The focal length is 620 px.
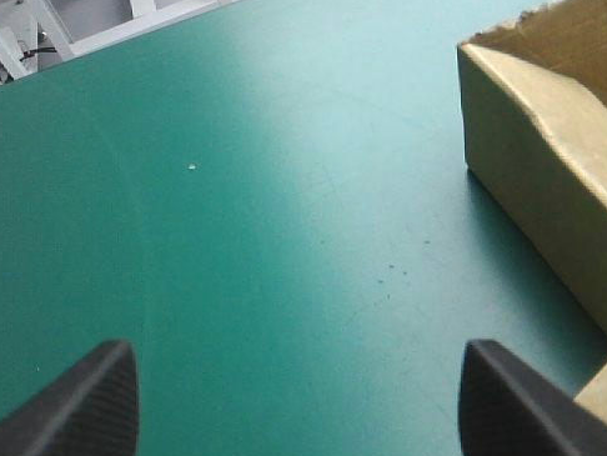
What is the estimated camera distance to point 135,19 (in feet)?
8.012

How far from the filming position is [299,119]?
540mm

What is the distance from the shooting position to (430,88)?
1.710 feet

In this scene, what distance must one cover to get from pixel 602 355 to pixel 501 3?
364mm

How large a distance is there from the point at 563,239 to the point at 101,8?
9.856ft

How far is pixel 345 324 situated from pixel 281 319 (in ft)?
0.144

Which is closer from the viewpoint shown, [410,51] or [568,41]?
[568,41]

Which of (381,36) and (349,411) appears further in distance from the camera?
(381,36)

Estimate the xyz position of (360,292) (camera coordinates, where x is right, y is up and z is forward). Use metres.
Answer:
(0.037, -0.042, 0.404)

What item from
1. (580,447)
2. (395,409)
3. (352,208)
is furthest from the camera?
(352,208)

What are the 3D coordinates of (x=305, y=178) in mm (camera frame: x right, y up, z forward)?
(1, 40, 489)

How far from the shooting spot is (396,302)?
392mm

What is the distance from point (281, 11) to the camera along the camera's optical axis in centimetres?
67.2

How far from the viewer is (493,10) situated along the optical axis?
56.7cm

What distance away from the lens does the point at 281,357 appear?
38.8 cm

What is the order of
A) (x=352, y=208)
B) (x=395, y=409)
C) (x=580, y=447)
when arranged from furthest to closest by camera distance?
(x=352, y=208) > (x=395, y=409) > (x=580, y=447)

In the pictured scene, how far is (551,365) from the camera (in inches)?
13.42

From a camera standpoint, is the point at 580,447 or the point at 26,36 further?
the point at 26,36

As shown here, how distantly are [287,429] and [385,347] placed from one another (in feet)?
0.244

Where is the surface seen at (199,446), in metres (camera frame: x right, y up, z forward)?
(-0.061, -0.128, 0.365)

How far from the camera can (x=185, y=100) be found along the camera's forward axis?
1.990ft

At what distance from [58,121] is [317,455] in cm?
46.5

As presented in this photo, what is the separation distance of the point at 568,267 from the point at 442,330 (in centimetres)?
7.9
